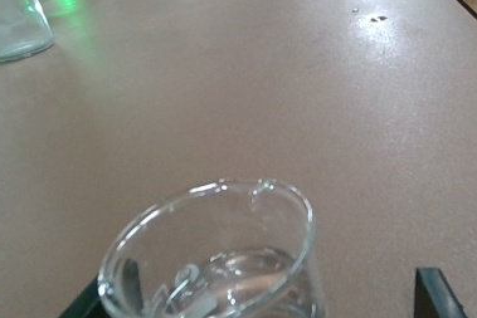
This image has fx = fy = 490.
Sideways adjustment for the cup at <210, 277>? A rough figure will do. Left: 0.02m.
